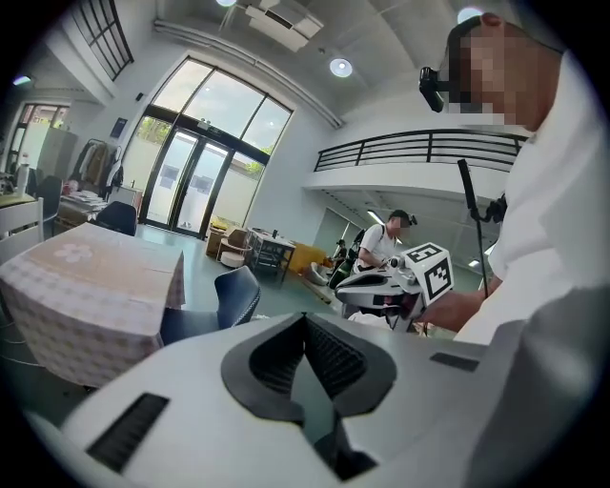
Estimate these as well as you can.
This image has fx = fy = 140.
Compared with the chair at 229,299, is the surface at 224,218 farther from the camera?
Yep
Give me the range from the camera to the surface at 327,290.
Around 3.92 m
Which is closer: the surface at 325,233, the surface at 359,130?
The surface at 359,130
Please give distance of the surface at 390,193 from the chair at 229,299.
Around 3.53 m
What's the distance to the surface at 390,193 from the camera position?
Around 2.88 m
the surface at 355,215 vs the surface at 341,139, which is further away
The surface at 355,215
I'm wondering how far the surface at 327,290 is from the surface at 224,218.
Around 3.45 m
